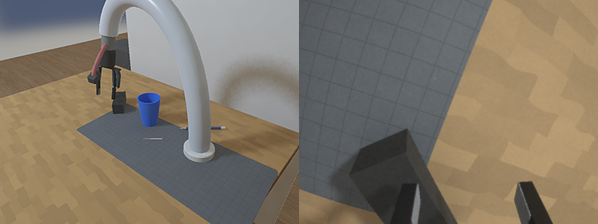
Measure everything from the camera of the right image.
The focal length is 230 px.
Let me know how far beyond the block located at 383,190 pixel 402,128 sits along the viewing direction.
Approximately 34 millimetres.

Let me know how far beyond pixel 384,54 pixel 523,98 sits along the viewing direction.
Approximately 26 millimetres.

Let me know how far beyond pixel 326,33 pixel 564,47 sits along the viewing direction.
Approximately 29 millimetres.

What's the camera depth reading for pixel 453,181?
Roughly 196 millimetres.

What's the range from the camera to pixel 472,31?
Estimated at 161 millimetres.

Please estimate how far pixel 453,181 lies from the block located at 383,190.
They're about 74 millimetres apart.

